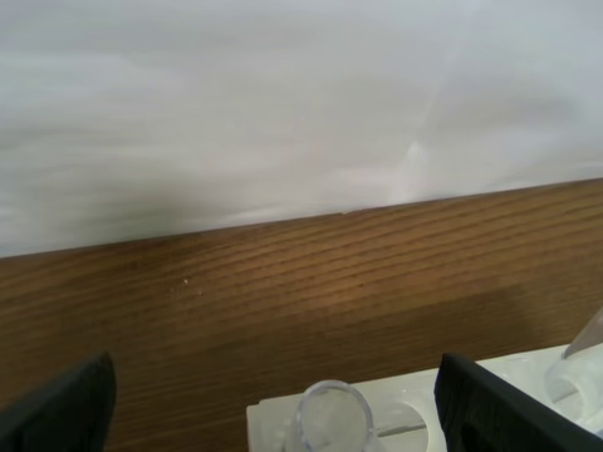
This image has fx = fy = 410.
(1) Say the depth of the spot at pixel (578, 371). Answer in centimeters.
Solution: 13.2 cm
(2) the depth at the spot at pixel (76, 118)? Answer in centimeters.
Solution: 19.3 cm
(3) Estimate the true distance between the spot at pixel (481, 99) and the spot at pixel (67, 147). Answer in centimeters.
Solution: 23.6 cm
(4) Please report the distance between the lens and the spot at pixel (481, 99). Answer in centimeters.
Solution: 24.8 cm
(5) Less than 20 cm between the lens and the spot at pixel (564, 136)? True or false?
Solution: false
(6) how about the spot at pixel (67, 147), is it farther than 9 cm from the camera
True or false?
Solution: true
